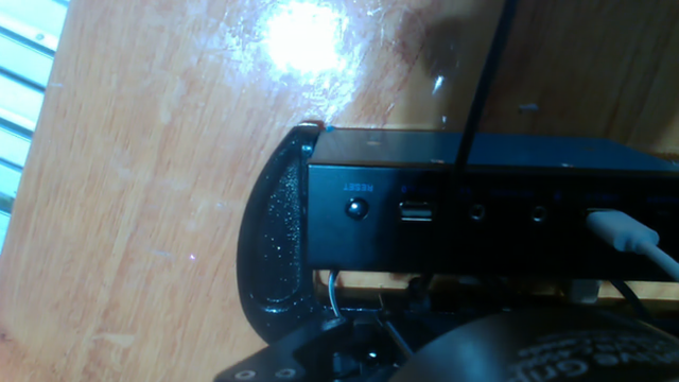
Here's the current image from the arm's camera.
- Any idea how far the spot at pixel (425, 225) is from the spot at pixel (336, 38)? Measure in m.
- About 0.112 m
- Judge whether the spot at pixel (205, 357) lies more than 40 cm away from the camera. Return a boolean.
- False
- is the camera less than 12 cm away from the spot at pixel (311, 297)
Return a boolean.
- False
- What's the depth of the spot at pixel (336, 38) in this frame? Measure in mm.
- About 238 mm
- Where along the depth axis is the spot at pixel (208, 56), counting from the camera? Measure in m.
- About 0.241 m
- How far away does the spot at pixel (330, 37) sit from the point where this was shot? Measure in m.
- About 0.238 m
